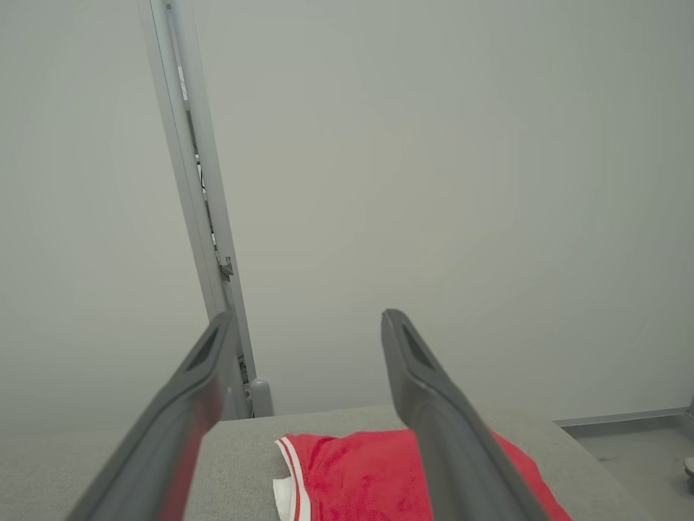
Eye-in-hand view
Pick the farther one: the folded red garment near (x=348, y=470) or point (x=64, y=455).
Point (x=64, y=455).
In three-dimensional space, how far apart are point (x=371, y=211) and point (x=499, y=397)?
467mm.
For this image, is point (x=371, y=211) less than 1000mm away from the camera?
Yes.
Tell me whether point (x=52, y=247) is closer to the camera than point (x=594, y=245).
Yes.
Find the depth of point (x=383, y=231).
623mm.
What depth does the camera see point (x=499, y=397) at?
738mm.
